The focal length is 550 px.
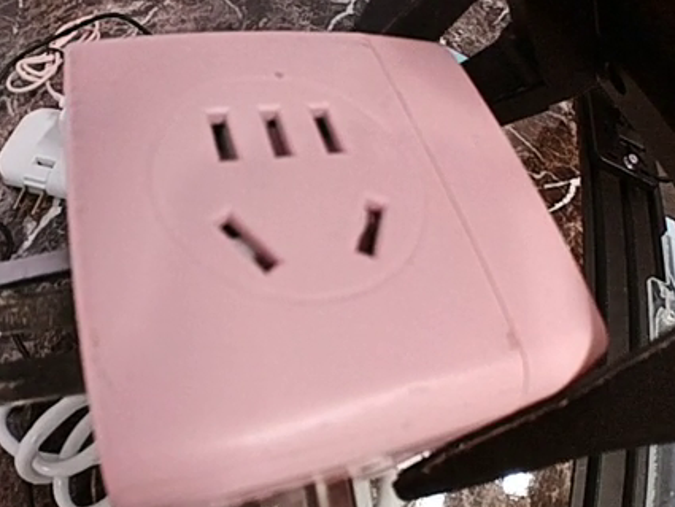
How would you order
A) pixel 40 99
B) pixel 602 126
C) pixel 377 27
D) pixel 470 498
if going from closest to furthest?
pixel 377 27, pixel 470 498, pixel 40 99, pixel 602 126

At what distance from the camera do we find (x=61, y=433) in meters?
0.218

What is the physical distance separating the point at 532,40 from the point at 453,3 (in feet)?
0.091

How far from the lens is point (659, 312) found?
1.121ft

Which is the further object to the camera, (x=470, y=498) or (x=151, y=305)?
(x=470, y=498)

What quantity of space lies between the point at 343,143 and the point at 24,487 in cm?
23.6

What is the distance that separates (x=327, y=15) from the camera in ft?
1.422

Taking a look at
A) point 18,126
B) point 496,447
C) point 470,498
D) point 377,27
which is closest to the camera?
point 496,447

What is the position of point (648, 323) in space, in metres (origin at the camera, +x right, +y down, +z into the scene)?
(0.217, 0.044, 0.336)

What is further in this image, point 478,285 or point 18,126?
point 18,126

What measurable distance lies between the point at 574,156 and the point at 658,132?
1.092ft

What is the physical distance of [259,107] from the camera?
0.208 ft

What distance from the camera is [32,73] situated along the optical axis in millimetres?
324

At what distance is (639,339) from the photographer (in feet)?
1.072

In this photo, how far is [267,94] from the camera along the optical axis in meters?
0.065

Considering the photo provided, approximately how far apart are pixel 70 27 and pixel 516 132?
35.7 cm

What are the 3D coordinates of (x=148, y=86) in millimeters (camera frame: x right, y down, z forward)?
(-22, -20, 61)

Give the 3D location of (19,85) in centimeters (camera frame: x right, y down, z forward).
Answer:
(-22.1, -12.3, 32.8)

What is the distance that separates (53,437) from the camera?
0.215m

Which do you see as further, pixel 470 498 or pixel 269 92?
pixel 470 498

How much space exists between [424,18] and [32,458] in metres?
0.217

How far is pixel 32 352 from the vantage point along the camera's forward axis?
0.241 metres

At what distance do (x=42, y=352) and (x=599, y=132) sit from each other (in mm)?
436
